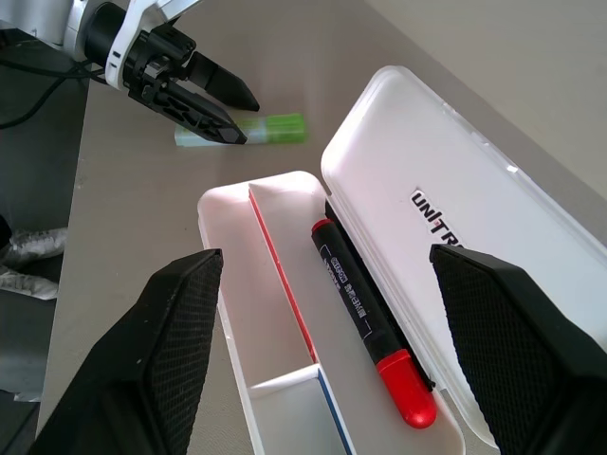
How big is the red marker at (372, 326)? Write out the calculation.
Actual span: about 13.0 cm
Endpoints: (315, 224), (428, 426)
Apparent span = sqrt((428 - 315)^2 + (426 - 224)^2) = 231 px
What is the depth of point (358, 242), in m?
0.231
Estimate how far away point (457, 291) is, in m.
0.089
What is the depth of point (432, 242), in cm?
20.0
